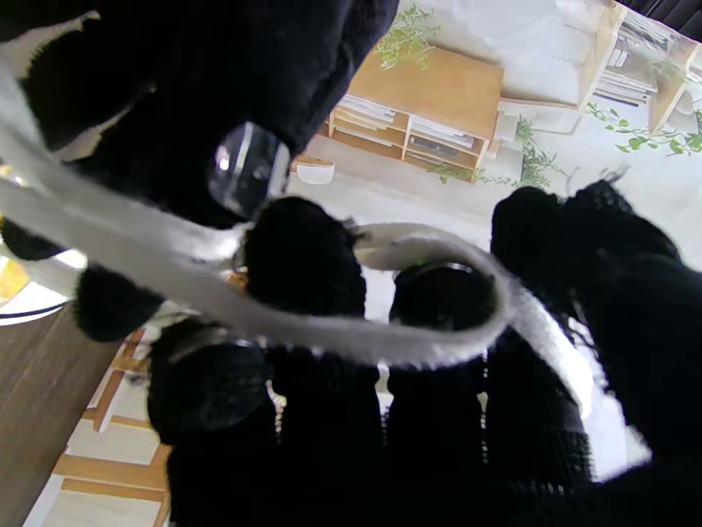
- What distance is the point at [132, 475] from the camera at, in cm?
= 34.4
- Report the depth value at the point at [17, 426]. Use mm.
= 297
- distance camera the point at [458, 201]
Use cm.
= 56.4
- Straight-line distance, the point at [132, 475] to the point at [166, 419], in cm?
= 34.0
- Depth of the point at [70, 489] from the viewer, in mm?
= 339
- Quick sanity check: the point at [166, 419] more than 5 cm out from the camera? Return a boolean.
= true
